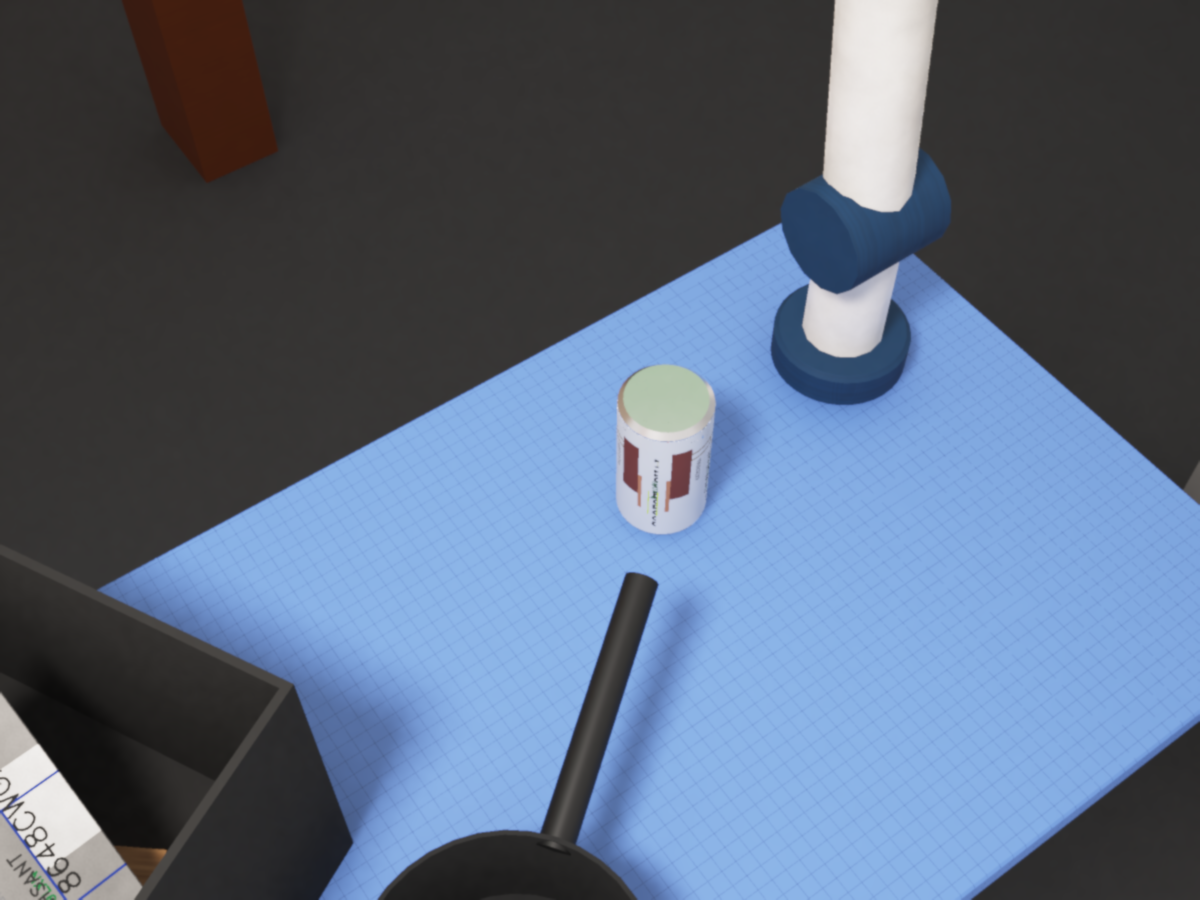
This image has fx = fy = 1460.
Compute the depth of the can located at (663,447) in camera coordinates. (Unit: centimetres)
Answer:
97.0
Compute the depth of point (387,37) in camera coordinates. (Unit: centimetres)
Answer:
279.4
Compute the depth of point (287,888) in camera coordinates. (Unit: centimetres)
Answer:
84.8
